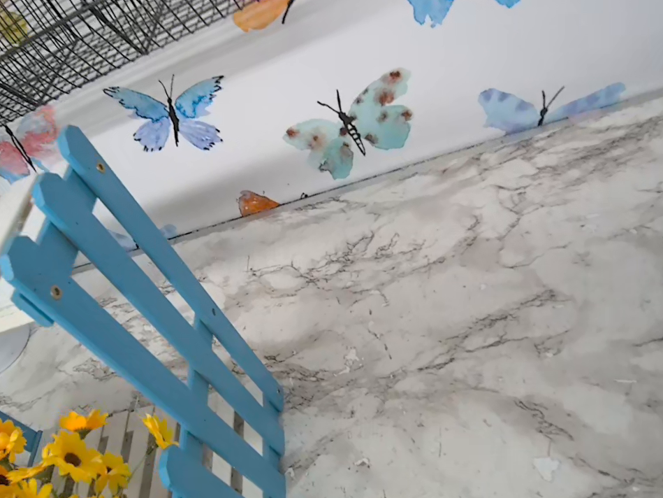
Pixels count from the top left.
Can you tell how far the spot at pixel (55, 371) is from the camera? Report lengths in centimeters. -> About 54.0 cm from the camera.
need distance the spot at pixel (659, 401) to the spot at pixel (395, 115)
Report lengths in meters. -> Roughly 0.347 m in a straight line.
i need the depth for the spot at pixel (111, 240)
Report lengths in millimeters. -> I'd estimate 231 mm.
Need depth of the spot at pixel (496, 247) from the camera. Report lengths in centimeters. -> It's 47.0 cm away.
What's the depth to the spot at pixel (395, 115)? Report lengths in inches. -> Around 22.1 in.
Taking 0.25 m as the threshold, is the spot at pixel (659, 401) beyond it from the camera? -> Yes
